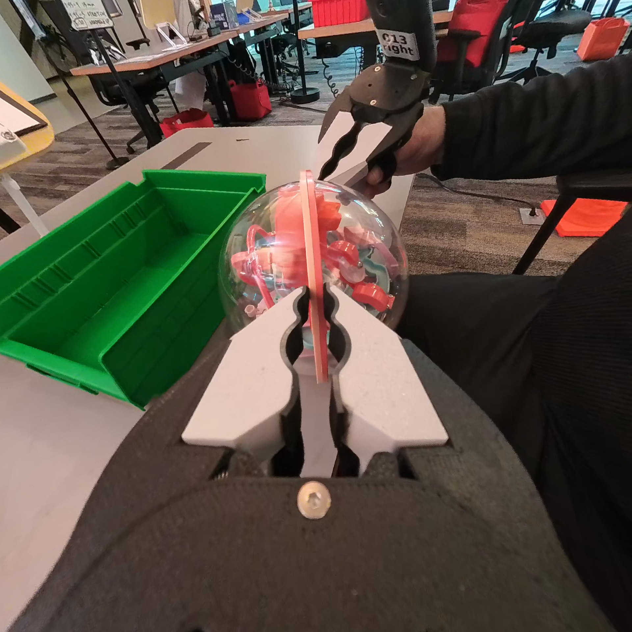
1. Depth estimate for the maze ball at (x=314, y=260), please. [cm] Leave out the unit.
13
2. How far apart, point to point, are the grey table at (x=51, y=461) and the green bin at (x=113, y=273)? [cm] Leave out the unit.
24
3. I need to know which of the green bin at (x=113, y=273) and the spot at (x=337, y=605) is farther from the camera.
green bin at (x=113, y=273)
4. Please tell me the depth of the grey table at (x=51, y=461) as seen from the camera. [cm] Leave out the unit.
25
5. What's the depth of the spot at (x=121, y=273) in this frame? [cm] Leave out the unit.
39
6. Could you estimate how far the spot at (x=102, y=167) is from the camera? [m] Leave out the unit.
2.71
